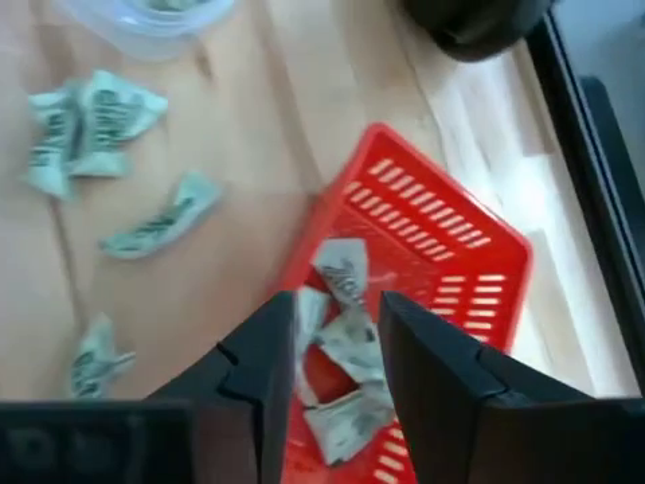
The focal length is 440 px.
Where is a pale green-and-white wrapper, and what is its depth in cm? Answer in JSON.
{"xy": [121, 106], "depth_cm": 19.4}
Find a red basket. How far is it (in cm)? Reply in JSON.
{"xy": [449, 257], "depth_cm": 25.2}
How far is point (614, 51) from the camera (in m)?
2.12
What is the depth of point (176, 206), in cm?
20.2
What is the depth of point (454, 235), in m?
0.24
